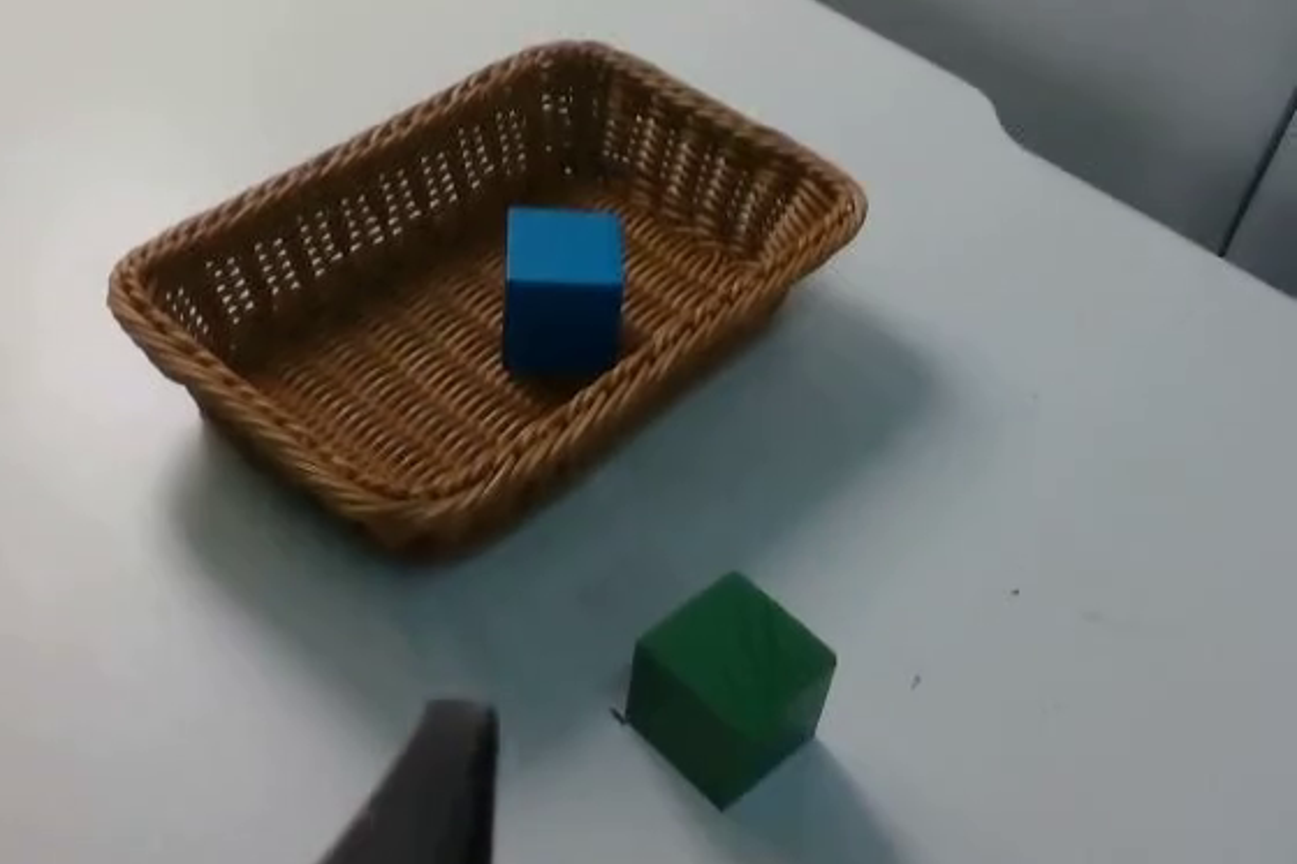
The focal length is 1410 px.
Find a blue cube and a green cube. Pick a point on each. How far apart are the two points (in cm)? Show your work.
Blue cube: at (563, 255), depth ≈ 59.2 cm
Green cube: at (728, 686), depth ≈ 46.3 cm
Difference in the image plane ≈ 16.6 cm
Depth difference = 59.2 - 46.3 = 12.9 cm
Total distance = √(difference in the image plane² + depth difference²) = √(16.6² + 12.9²) = 21.0 cm
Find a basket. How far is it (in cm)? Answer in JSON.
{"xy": [320, 309], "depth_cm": 64.1}
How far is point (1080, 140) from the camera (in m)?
0.833
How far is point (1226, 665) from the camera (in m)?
0.546
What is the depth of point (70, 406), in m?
0.603
